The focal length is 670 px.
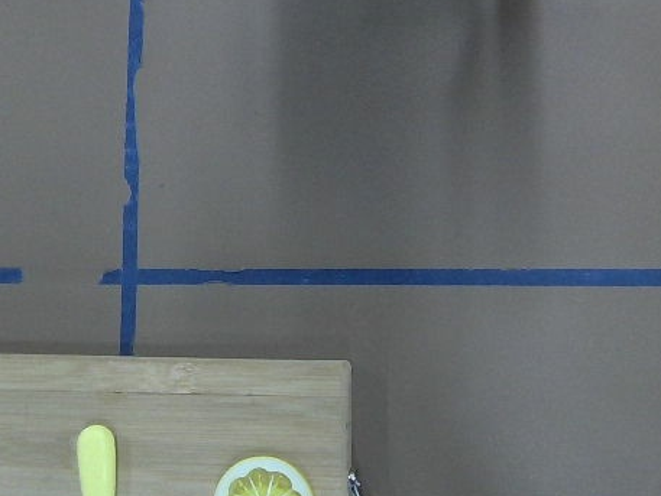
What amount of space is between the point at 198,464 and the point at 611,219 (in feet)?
0.917

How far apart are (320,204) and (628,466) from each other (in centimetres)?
23.3

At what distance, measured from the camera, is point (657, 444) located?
1.238 ft

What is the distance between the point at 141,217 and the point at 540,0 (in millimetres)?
279

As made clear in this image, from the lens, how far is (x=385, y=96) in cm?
40.2

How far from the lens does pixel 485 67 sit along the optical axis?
1.288 ft

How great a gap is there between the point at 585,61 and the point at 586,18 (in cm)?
2.6

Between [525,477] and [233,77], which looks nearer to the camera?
[525,477]

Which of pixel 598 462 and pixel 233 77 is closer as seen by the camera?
pixel 598 462

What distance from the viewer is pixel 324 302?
407 mm

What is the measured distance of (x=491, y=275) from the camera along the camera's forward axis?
392 mm

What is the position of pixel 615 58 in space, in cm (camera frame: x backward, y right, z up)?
(-38.1, 16.7, 11.1)

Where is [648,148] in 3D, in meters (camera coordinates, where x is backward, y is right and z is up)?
(-0.378, 0.184, 0.058)

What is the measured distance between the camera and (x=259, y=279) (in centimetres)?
41.4

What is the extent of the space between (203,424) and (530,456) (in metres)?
0.191

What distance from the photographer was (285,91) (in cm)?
41.2

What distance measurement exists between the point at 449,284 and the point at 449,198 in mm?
51

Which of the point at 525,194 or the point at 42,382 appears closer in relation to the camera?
the point at 525,194

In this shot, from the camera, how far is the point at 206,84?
0.420 meters

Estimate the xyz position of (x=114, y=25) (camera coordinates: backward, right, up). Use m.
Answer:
(-0.430, -0.139, 0.143)

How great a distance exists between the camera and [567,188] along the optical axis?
385 mm
